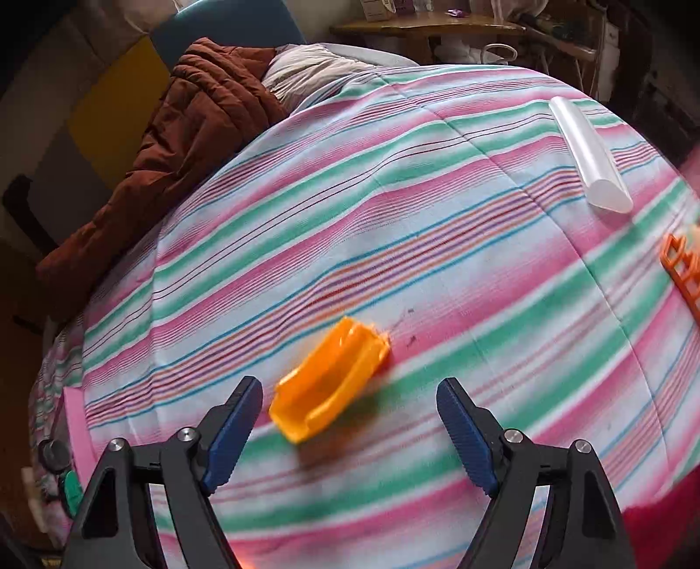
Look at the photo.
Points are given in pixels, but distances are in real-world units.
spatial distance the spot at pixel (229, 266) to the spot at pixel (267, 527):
0.187 meters.
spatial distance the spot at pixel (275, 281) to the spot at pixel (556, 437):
0.195 meters.
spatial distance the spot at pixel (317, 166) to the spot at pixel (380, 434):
0.212 meters.
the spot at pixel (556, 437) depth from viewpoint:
0.094 meters.
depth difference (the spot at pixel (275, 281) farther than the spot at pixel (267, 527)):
0.065 meters.
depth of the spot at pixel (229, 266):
0.196 meters.
